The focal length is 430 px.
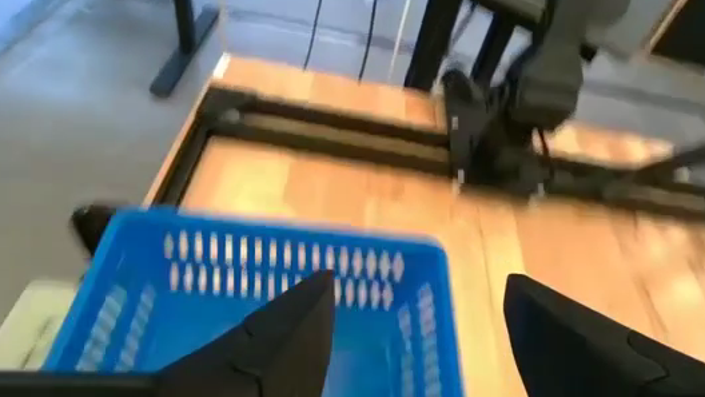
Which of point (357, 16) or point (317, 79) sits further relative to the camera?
point (357, 16)

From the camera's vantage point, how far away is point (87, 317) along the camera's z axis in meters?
0.17

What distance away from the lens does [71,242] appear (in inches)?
43.55

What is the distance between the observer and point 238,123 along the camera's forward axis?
492 millimetres

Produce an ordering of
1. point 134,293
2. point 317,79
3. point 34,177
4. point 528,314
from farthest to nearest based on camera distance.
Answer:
point 34,177 > point 317,79 > point 134,293 > point 528,314

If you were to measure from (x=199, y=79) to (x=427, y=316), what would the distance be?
1.57 metres

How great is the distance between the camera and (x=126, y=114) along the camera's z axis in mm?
1416

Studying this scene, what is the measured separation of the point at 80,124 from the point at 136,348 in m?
1.40

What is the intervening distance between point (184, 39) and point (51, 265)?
3.094 feet

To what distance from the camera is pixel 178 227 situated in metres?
0.19

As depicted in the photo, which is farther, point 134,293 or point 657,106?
point 657,106

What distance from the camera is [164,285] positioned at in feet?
0.70

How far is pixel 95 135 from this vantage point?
133.9 cm

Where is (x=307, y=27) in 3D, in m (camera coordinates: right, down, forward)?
(-0.194, -0.750, 1.934)

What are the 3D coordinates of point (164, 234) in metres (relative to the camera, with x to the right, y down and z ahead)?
(-0.082, 0.016, 0.194)

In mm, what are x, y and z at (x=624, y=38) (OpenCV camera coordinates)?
(467, -276, 722)

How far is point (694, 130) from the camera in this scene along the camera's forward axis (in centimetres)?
196.4

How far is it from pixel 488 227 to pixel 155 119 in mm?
1252

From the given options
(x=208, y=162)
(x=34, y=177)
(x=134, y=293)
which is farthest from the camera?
(x=34, y=177)

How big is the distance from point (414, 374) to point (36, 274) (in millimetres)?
1145

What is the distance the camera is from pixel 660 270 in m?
0.49

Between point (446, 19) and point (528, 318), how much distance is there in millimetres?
908

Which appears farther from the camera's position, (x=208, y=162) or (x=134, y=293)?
(x=208, y=162)
